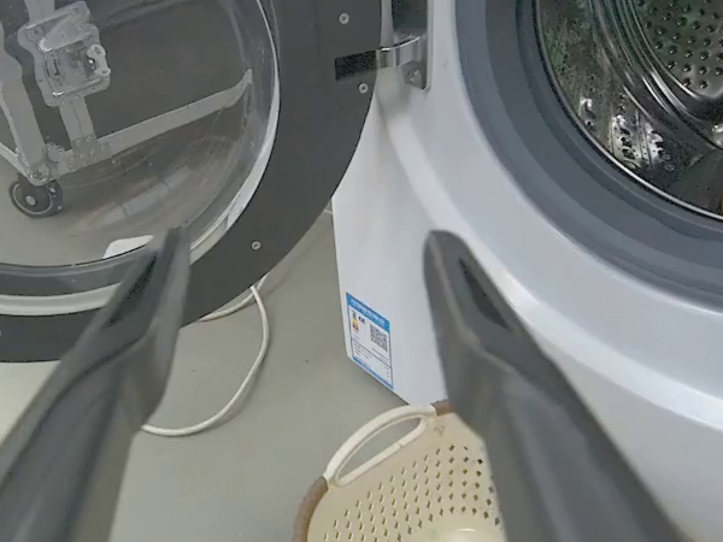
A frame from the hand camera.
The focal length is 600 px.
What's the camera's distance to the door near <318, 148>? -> 45.7 centimeters
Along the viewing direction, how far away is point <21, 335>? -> 43.2 centimeters
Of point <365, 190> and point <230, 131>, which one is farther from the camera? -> point <365, 190>
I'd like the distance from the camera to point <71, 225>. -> 34.6 centimeters
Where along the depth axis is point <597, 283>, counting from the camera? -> 45.2 centimeters
